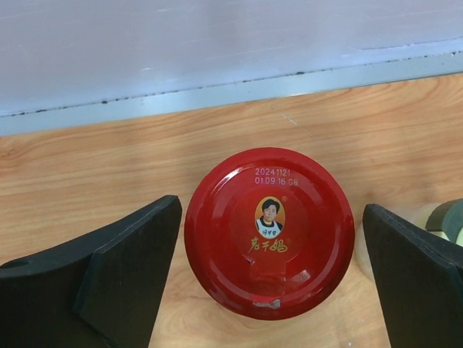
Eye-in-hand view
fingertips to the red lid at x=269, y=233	2.5 cm.
